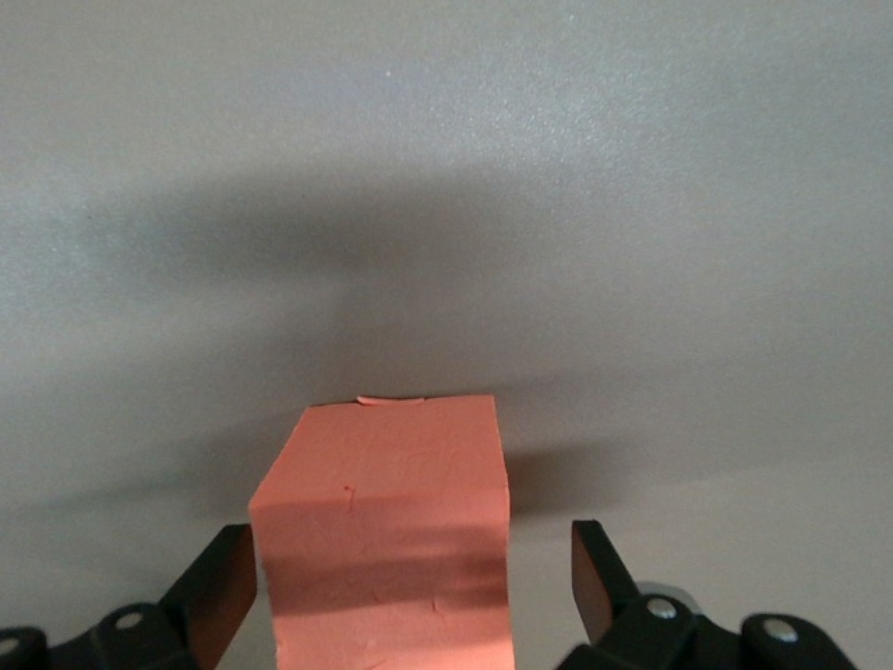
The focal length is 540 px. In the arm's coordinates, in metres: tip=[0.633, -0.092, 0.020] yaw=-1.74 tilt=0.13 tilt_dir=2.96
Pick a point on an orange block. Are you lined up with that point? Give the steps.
Orange block: pixel (380, 510)
Going straight down, the gripper lands at: (414, 533)
Offset right in the image ~ -0.006 m
Offset up in the image ~ 0.027 m
Image right, in the arm's axes = (cos(yaw), sin(yaw)) = (cos(-1.74), sin(-1.74)) = (-0.168, -0.986)
Image up, in the arm's axes = (-sin(yaw), cos(yaw)) = (0.986, -0.168)
Move = offset right * image right + offset up * image up = -0.006 * (-0.168, -0.986) + 0.027 * (0.986, -0.168) = (0.028, 0.001) m
Goal = tip + move = (0.633, -0.092) + (0.028, 0.001) = (0.661, -0.091) m
Length of the move = sqrt(0.028**2 + 0.001**2) = 0.028 m
Lined up (within 0.02 m)? 0.028 >= 0.02, so no
